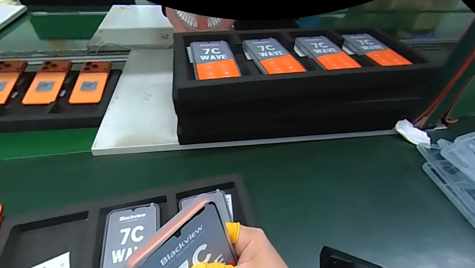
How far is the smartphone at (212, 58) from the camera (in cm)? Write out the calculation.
Opposite edges: (190, 44), (241, 75)
True size across the line of sight ~ 11.3 cm
Size in pixels = sqrt((241 - 190)**2 + (75 - 44)**2) = 60 px
Focal length ~ 240 px
Depth = focal length * true size / size in pixels = 240 * 11.3 / 60 = 45.2 cm
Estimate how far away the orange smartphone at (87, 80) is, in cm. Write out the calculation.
Opposite edges: (97, 61), (83, 104)
True size across the line of sight ~ 11.9 cm
Size in pixels = sqrt((97 - 83)**2 + (104 - 61)**2) = 45 px
Depth = focal length * true size / size in pixels = 240 * 11.9 / 45 = 63.5 cm
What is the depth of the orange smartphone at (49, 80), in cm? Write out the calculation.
Opposite edges: (22, 103), (71, 62)
True size across the line of sight ~ 16.9 cm
Size in pixels = sqrt((71 - 22)**2 + (103 - 62)**2) = 64 px
Depth = focal length * true size / size in pixels = 240 * 16.9 / 64 = 63.4 cm
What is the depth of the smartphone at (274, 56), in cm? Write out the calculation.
Opposite edges: (242, 41), (306, 70)
True size across the line of sight ~ 13.8 cm
Size in pixels = sqrt((306 - 242)**2 + (70 - 41)**2) = 70 px
Depth = focal length * true size / size in pixels = 240 * 13.8 / 70 = 47.3 cm
